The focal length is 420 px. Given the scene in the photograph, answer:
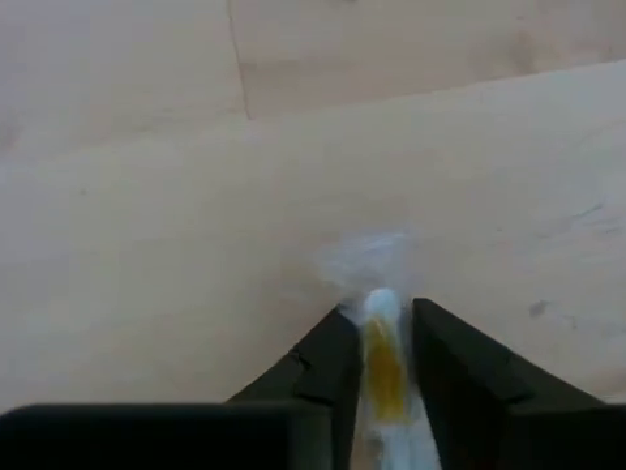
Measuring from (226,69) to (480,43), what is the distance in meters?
0.07

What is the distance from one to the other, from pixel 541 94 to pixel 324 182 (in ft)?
0.22

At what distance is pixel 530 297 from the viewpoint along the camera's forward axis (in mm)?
107

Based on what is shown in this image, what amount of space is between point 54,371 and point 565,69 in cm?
15.5

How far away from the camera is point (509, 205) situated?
11.0 cm

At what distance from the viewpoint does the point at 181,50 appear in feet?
0.37

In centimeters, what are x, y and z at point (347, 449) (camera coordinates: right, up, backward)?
(0.6, -3.9, -7.6)

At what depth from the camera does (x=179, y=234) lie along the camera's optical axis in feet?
0.35

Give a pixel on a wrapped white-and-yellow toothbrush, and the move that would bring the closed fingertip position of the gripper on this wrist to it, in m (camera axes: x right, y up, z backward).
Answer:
(382, 353), offset (-0.002, -0.007, 0.012)

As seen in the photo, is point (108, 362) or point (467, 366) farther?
point (108, 362)

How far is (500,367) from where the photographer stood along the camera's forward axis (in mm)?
67

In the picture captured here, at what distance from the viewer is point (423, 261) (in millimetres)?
108

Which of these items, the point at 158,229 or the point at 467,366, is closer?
the point at 467,366

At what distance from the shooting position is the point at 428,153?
112mm

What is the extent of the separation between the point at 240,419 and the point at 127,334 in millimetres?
79

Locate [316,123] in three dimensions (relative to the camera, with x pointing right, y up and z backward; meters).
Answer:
(0.001, 0.029, -0.112)

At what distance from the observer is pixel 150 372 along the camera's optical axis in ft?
0.34
